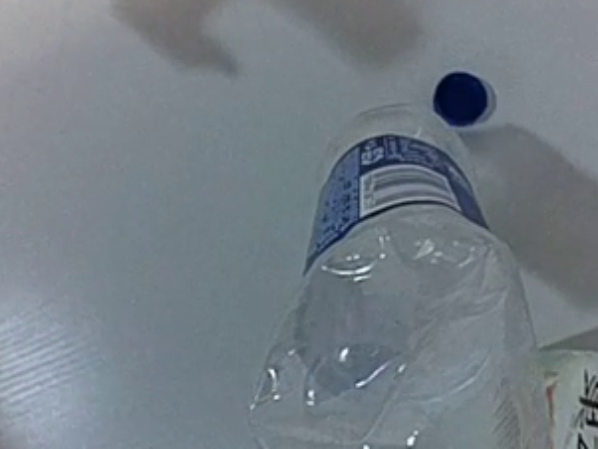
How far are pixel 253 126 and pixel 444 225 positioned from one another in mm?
253

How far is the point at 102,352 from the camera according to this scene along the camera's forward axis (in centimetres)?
37.1

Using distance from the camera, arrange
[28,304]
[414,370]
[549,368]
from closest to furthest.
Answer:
[414,370]
[549,368]
[28,304]

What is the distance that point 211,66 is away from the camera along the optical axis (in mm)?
391

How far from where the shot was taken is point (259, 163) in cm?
38.2

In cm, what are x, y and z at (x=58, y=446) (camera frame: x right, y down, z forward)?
(-14.2, 12.6, 36.4)

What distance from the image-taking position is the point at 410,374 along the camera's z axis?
12.1cm

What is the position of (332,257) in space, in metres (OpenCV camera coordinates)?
(0.008, 0.007, 0.151)

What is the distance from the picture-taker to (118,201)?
0.38 meters

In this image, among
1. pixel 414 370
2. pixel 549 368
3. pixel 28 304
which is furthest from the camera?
pixel 28 304

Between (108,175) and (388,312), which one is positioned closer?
(388,312)

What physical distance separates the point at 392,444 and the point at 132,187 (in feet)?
0.98

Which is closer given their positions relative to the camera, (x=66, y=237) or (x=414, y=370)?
(x=414, y=370)

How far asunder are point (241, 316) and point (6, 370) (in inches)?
5.73

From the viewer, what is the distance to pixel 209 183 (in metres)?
0.38

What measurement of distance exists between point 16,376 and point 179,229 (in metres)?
0.13

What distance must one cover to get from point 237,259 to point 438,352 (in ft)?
0.85

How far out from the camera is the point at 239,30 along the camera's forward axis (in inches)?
15.49

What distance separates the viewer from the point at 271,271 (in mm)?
375

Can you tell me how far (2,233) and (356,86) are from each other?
0.743 feet

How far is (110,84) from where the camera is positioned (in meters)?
0.39

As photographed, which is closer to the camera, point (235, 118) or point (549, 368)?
point (549, 368)

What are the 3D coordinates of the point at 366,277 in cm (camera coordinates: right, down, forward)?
(1.4, 1.1, 14.1)
